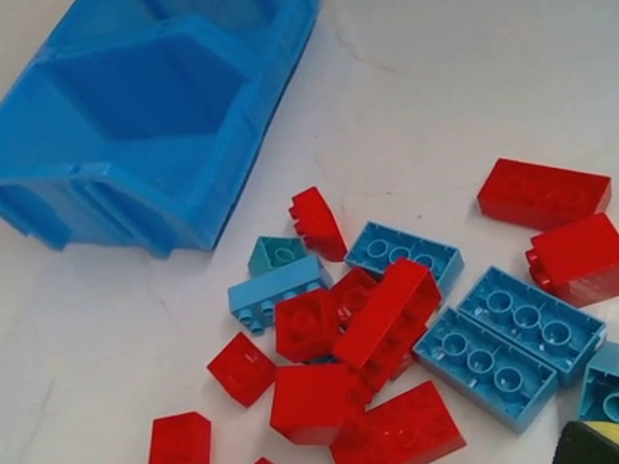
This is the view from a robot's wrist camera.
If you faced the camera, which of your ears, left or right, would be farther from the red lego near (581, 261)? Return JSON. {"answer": "right"}
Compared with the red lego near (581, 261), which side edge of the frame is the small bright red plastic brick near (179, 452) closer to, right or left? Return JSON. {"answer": "left"}
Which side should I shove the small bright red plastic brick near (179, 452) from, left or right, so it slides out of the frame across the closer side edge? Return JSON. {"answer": "right"}
